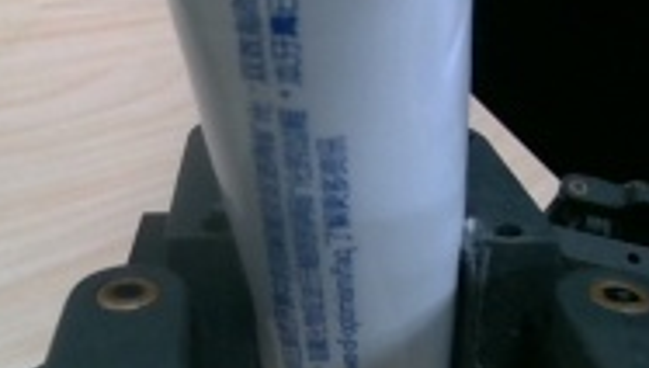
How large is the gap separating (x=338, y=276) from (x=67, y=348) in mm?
25

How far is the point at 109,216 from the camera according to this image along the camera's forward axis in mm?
298

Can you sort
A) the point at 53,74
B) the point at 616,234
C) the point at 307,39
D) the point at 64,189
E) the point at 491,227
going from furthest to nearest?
1. the point at 53,74
2. the point at 64,189
3. the point at 616,234
4. the point at 491,227
5. the point at 307,39

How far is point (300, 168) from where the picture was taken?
0.066m

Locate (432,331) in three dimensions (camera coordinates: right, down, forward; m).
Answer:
(0.011, 0.015, 0.080)

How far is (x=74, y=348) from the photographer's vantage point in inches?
2.57

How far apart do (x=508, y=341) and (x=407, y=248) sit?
0.061ft

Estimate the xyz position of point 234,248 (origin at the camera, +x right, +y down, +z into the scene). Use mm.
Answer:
(-9, 6, 77)

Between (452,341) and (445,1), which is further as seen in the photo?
(452,341)

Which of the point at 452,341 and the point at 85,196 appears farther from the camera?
the point at 85,196

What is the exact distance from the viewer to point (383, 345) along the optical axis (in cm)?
7.7

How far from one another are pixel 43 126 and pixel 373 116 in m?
0.275

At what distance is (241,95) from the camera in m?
0.063

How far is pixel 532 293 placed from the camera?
8.1 centimetres

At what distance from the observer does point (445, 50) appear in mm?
64

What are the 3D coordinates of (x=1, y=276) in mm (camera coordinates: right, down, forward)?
(-112, 32, 255)

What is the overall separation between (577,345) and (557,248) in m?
0.012

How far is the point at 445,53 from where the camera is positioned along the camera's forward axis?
64 mm

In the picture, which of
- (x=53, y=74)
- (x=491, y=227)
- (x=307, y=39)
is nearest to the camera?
(x=307, y=39)

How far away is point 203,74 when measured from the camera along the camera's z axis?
0.064 metres

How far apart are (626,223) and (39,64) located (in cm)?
25.1

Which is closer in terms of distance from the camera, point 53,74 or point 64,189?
point 64,189
